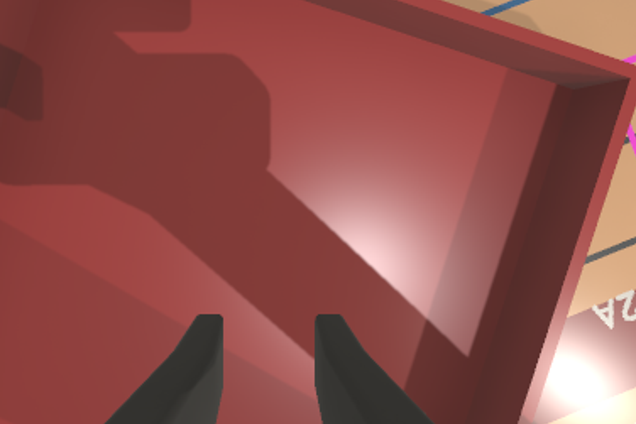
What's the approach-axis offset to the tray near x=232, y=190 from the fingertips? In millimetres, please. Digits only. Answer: 108
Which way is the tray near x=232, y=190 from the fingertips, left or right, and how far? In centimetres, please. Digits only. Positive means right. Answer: -1.9
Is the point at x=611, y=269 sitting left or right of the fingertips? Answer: right
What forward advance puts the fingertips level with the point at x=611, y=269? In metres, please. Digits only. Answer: 0.116
